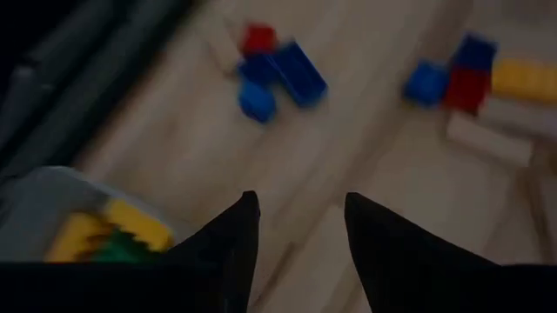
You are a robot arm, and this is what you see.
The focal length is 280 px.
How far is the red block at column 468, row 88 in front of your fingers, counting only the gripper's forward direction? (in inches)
6.8 inches
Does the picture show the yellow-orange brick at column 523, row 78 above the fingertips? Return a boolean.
true
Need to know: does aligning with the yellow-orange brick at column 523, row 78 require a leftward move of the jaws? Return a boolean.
false
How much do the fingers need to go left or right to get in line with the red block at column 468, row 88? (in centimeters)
right 16.5 centimeters
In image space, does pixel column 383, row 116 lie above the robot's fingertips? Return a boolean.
true
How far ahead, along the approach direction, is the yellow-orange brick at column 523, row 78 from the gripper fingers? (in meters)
0.176 meters
